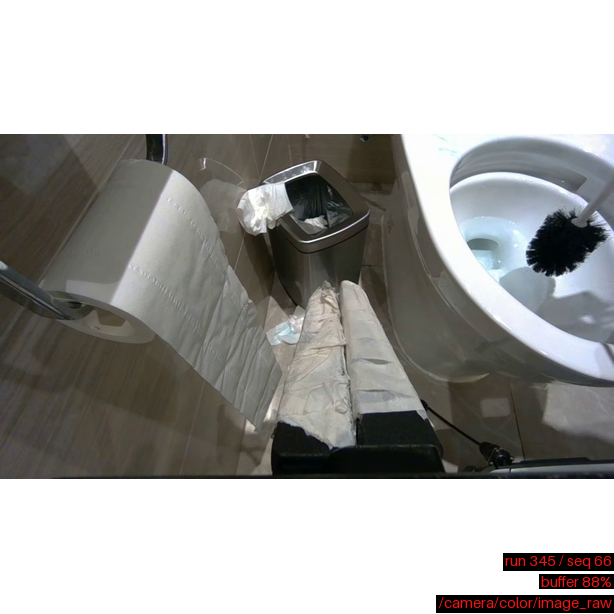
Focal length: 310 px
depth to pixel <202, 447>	51cm
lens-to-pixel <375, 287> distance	92cm
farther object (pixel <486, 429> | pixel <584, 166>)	pixel <486, 429>
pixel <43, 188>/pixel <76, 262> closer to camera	pixel <76, 262>
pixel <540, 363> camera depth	35cm
